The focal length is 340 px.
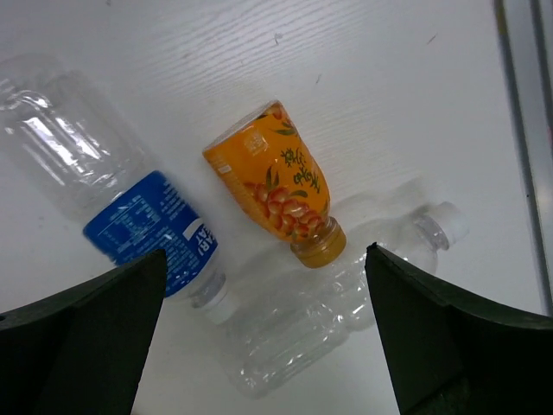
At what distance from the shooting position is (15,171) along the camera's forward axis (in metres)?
0.26

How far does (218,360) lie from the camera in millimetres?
311

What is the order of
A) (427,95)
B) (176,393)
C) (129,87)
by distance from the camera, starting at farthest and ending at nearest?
(176,393) > (427,95) > (129,87)

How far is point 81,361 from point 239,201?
155mm

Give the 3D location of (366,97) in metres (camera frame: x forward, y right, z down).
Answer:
(0.269, 0.070, -0.089)

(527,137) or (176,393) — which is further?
(176,393)

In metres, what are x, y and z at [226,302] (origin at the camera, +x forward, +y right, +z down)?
(0.251, -0.038, 0.068)

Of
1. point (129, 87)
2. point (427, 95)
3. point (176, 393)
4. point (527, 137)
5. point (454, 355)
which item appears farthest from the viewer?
point (176, 393)

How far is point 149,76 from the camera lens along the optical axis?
24.9 centimetres

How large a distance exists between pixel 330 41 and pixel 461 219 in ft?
0.55

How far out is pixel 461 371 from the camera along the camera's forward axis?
7.0cm

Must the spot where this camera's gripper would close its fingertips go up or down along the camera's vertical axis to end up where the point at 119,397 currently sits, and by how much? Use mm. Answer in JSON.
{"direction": "down", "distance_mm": 39}

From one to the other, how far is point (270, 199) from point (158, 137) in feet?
0.35

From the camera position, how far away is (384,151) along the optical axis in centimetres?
28.1

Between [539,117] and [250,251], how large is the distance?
0.905ft

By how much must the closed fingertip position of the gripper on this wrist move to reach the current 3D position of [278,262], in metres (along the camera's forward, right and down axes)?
(0.144, 0.006, 0.026)

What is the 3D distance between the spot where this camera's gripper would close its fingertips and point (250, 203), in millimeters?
79

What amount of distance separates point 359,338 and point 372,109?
208mm

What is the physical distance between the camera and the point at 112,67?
0.24 m

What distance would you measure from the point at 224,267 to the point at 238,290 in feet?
0.08

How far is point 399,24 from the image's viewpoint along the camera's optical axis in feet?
0.85

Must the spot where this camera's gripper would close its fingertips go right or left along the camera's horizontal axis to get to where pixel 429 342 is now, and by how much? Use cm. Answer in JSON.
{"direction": "right", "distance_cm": 4.4}

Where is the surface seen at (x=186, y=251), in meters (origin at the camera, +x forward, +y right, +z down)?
(0.225, -0.061, 0.027)

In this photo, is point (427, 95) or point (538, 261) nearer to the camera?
point (427, 95)

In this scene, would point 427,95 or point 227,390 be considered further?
point 227,390

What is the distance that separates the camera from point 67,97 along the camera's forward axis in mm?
247

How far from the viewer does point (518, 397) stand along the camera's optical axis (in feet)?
0.19
